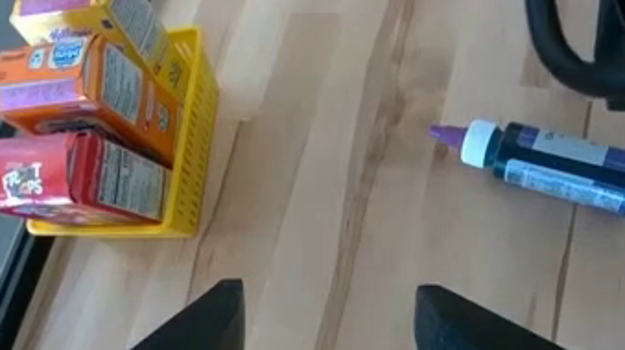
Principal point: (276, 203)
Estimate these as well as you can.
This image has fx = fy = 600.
Q1. Tell me the x, y, z offset in mm from the gripper's fingertips to the purple-capped bottle, along camera axes x forward, y left, z up.
A1. (209, -151, 36)

